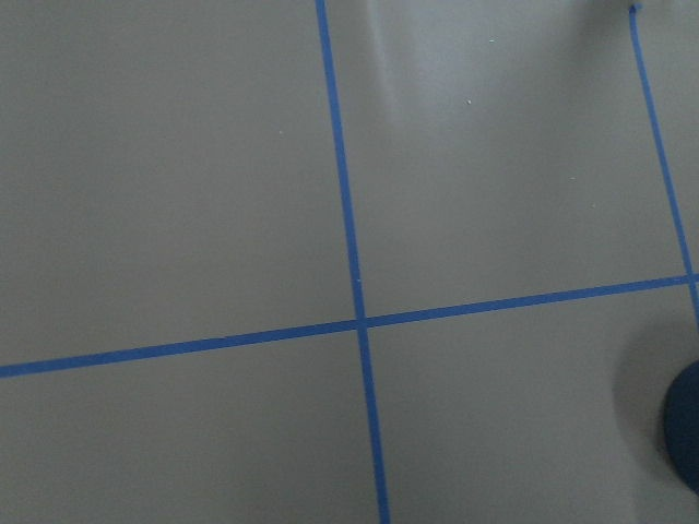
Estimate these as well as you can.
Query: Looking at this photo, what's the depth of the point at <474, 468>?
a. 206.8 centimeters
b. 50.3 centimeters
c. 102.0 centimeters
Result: b
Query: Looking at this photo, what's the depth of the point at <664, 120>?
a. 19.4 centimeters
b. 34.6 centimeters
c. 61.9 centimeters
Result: c
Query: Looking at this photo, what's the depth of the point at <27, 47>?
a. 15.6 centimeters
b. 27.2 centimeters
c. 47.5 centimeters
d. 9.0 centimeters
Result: c
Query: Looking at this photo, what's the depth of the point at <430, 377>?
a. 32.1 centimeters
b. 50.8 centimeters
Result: b
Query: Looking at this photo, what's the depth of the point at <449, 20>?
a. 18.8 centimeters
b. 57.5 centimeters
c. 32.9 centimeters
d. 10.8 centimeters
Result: b
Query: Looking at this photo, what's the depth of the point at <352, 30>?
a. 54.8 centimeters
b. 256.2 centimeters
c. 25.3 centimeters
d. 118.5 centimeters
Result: a
